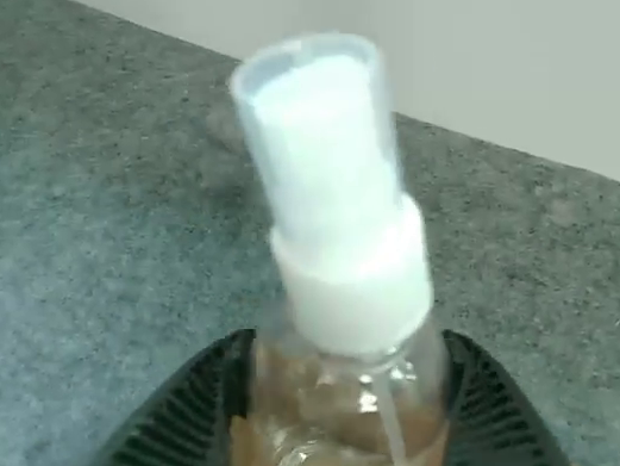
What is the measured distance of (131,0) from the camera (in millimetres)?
295

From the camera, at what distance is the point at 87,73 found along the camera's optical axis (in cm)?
27.9

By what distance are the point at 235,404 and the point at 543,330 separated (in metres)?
0.14

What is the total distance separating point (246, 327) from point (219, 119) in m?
0.11

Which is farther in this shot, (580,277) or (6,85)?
(6,85)

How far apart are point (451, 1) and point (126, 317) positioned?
0.577 ft

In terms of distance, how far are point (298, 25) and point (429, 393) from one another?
20.6 centimetres

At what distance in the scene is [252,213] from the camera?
22.9 centimetres

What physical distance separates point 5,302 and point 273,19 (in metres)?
0.17

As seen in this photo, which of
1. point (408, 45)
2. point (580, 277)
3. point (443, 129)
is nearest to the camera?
point (580, 277)

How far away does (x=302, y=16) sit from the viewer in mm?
252

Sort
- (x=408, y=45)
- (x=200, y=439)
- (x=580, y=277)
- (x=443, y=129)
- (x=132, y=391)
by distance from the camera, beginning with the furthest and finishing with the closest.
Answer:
(x=443, y=129)
(x=408, y=45)
(x=580, y=277)
(x=132, y=391)
(x=200, y=439)

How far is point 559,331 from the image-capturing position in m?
0.20

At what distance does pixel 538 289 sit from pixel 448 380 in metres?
0.12

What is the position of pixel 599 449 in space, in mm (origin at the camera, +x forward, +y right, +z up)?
(173, 96, -72)

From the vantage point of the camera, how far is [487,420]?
0.09 metres

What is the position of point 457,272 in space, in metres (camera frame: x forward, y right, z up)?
(0.212, 0.059, -0.016)

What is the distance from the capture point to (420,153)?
249mm

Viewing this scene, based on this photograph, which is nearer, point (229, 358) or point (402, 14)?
point (229, 358)

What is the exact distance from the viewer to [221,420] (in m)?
0.10

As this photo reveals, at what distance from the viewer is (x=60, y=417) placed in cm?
18.1

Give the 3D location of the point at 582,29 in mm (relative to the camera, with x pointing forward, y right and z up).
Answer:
(198, 102, 76)

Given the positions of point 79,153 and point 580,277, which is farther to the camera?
point 79,153
